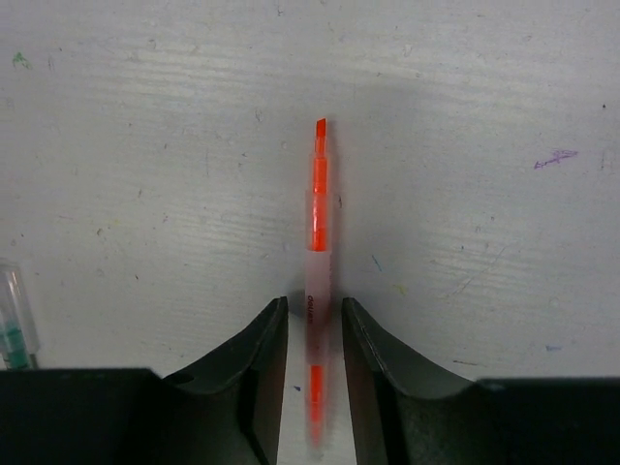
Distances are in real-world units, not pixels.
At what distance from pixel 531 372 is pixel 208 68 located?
167mm

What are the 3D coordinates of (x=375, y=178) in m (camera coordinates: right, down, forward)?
(0.020, -0.021, 0.136)

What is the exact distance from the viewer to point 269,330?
110 mm

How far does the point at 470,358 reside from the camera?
15.1 centimetres

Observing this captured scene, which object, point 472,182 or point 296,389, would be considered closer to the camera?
point 472,182

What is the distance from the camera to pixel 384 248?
143 mm

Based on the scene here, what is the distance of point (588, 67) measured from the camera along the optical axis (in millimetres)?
117

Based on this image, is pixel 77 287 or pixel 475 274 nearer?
pixel 475 274

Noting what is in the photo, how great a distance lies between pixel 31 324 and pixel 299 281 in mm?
133

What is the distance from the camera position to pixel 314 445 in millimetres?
175

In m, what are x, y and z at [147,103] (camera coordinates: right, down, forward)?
(-0.063, -0.050, 0.140)

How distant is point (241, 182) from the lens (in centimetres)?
14.3

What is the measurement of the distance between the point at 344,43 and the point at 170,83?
2.51 inches

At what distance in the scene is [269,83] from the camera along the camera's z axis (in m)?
0.132

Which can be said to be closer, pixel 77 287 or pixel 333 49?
pixel 333 49

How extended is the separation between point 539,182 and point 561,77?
33 mm

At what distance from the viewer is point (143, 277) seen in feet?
0.531
